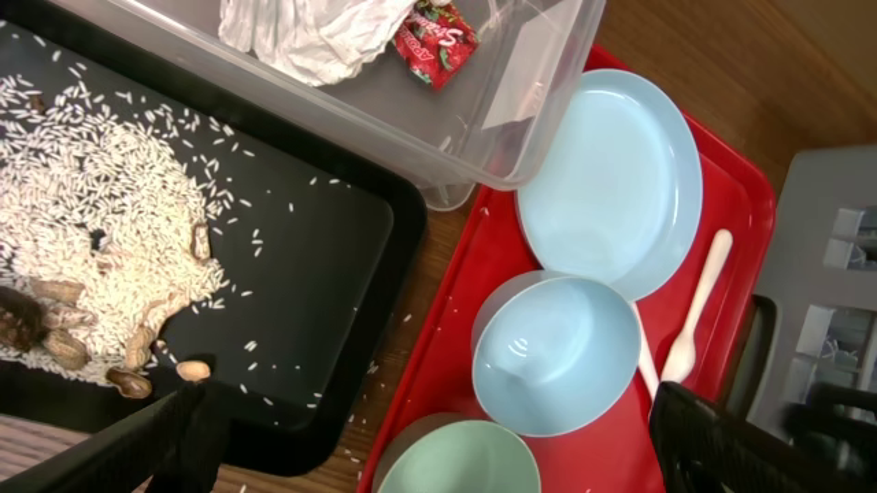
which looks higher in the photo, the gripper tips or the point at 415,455 The gripper tips.
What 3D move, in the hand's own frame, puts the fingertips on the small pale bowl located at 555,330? Right 0.090 metres, down 0.137 metres, forward 0.211 metres.
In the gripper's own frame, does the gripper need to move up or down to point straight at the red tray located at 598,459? Down.
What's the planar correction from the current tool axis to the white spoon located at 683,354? Right 0.219 metres, down 0.189 metres.
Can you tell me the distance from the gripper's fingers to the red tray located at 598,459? Approx. 0.348 metres.
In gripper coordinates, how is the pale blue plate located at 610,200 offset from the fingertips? Right 0.142 metres, down 0.055 metres, forward 0.280 metres.
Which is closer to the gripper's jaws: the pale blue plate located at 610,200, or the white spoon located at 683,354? The pale blue plate.
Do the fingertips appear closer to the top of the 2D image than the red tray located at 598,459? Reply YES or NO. YES.
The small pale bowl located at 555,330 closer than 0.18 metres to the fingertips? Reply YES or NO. NO.
